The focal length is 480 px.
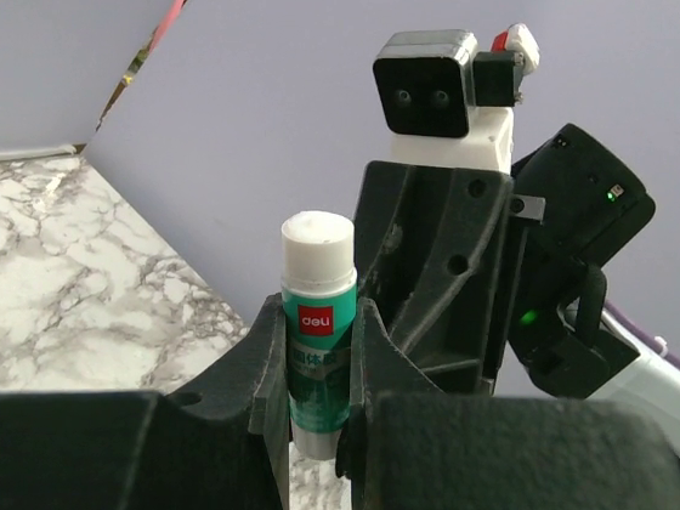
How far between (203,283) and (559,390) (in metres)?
0.616

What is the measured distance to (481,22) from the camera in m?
0.631

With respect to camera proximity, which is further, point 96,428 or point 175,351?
point 175,351

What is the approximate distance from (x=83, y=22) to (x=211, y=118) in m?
0.213

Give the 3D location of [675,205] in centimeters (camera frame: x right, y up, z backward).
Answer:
(45.8, 6.7, -63.4)

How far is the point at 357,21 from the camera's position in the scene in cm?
67.0

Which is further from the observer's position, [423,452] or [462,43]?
[462,43]

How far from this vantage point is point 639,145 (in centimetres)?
62.4

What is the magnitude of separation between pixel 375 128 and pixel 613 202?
19.51 inches

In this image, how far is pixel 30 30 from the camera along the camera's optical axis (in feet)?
1.845

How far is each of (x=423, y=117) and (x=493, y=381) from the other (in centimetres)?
12.3

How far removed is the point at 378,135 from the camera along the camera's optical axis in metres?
0.707

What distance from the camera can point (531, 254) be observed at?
26.3 cm

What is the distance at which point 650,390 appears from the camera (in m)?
0.330

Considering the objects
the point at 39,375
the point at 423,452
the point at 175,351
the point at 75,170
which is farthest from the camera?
the point at 75,170

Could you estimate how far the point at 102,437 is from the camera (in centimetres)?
3.3

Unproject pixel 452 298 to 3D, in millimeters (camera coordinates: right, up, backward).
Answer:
(42, -16, -179)

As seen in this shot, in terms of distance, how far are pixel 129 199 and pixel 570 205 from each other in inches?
28.95

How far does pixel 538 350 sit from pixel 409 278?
132 mm

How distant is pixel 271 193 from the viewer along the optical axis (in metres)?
0.773

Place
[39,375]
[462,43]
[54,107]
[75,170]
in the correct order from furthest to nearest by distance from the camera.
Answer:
[75,170], [54,107], [39,375], [462,43]

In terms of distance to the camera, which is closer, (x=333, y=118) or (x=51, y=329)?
(x=51, y=329)

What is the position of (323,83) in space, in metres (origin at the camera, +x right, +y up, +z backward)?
(-0.024, 0.256, -0.706)
